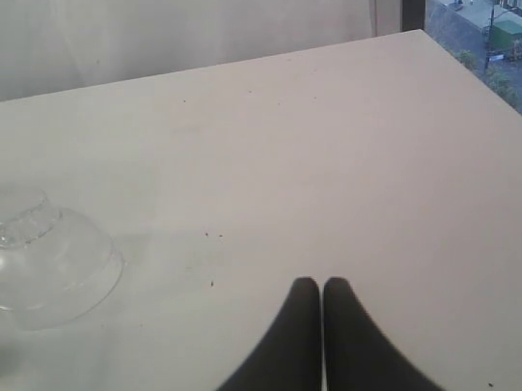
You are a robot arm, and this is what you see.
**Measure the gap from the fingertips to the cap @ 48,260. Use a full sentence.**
The distance from the fingertips to the cap @ 48,260 is 28.7 centimetres.

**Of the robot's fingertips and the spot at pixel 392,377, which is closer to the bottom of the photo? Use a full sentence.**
The spot at pixel 392,377 is nearer the bottom of the photo than the robot's fingertips.

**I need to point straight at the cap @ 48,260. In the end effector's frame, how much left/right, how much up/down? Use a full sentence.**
To center the cap @ 48,260 on the tool axis, the gripper moves 18.2 centimetres left and 8.5 centimetres down.

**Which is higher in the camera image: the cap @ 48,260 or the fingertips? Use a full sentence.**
The cap @ 48,260 is higher in the camera image.

